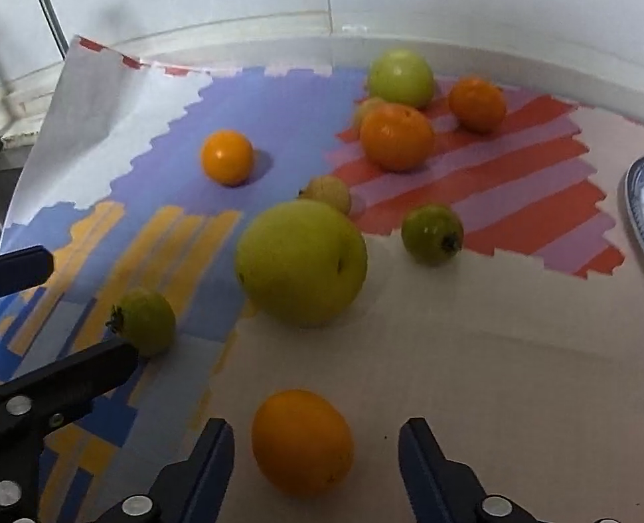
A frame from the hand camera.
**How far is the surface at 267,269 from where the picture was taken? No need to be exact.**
About 14 centimetres.

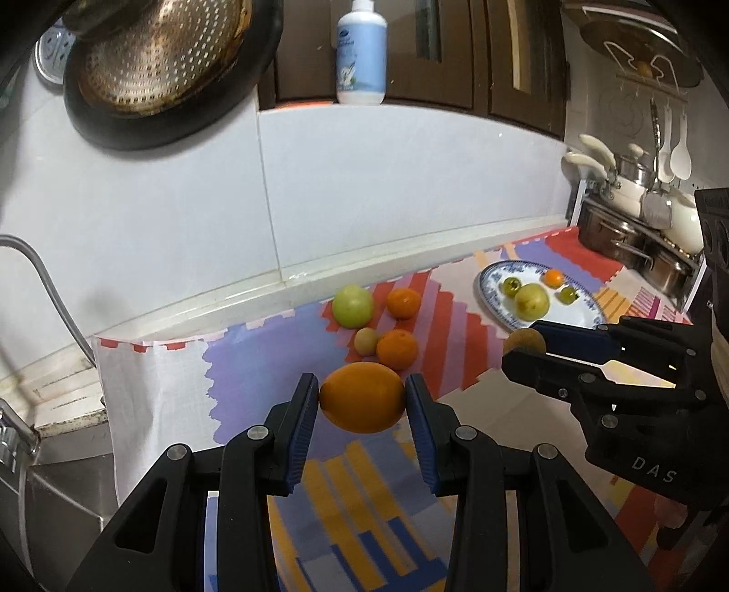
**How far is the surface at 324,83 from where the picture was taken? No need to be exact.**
About 27 centimetres.

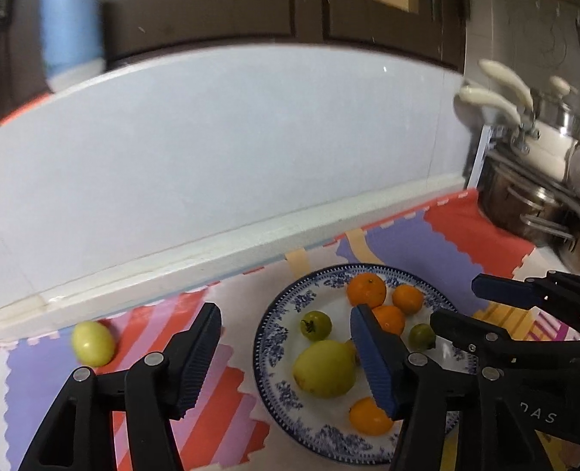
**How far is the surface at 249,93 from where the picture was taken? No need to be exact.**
About 21 centimetres.

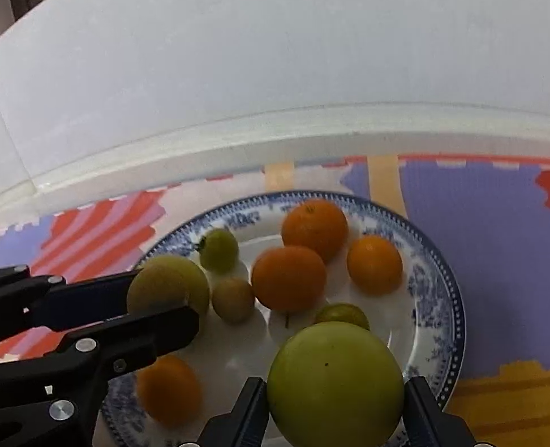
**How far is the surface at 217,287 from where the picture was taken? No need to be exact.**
About 19 centimetres.

